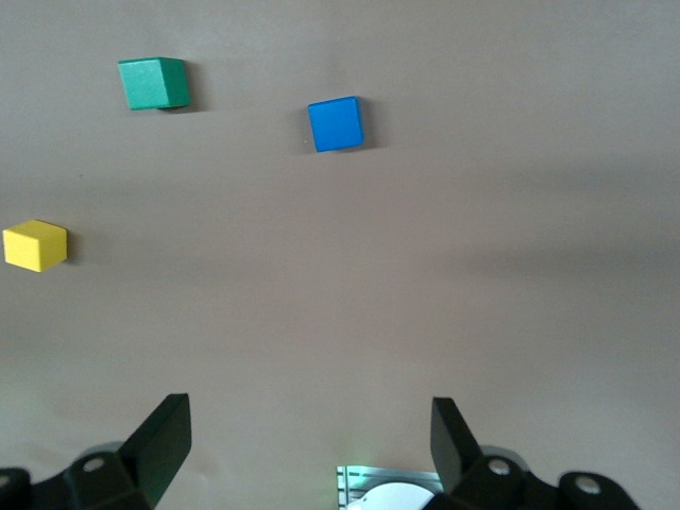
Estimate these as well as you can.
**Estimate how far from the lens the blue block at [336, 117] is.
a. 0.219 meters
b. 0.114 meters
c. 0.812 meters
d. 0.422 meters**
d

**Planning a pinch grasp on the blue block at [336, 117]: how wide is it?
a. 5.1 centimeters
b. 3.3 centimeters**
a

